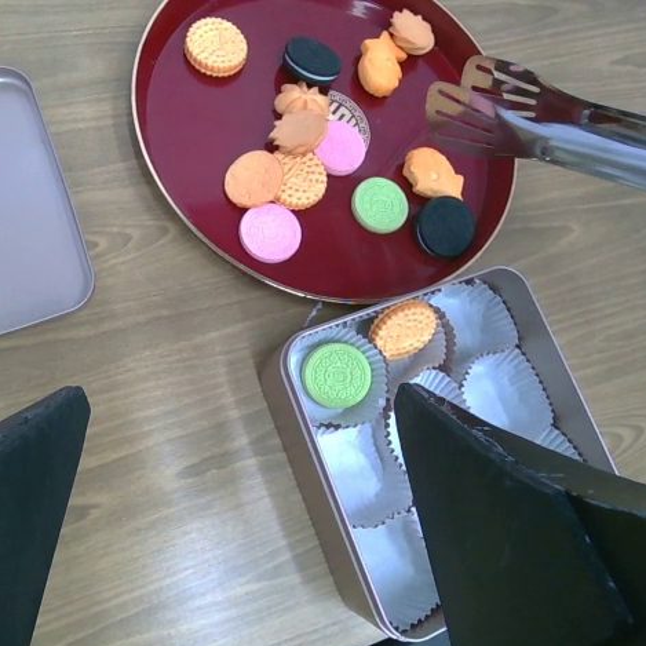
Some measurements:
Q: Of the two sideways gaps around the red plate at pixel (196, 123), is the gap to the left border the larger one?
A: No
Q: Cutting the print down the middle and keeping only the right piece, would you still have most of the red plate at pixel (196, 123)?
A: No
